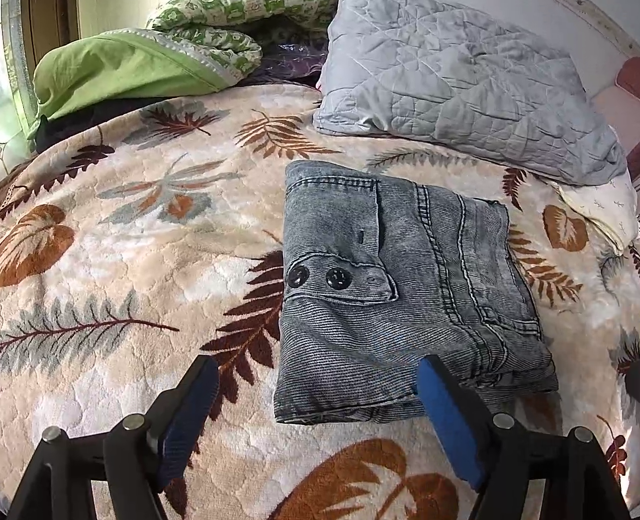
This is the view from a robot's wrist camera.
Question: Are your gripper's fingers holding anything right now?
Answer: No, they're empty.

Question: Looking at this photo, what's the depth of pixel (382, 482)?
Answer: 15.0cm

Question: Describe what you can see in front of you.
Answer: A folded grey denim garment lies on a cream bed cover with a brown, red and grey leaf pattern. Behind it are a light grey quilted pillow and a heap of green and white fabric. The two fingers of a gripper reach in from the bottom of the view.

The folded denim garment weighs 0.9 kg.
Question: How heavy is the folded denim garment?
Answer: 0.9 kg

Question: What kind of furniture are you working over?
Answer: A bed

